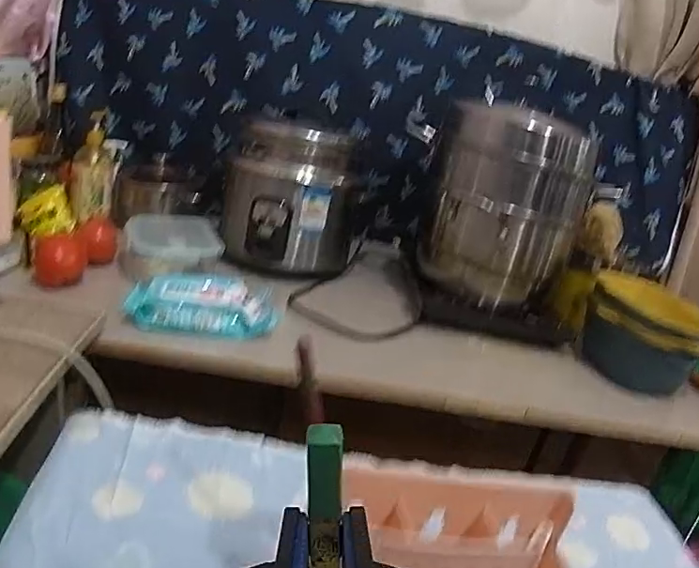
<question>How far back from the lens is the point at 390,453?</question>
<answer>Approximately 34.1in.</answer>
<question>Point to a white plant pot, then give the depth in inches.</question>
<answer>I can't see the white plant pot here.</answer>
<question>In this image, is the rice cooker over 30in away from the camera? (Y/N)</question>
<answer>Y.</answer>
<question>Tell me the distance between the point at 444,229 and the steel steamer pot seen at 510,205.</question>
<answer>Approximately 4.8in.</answer>
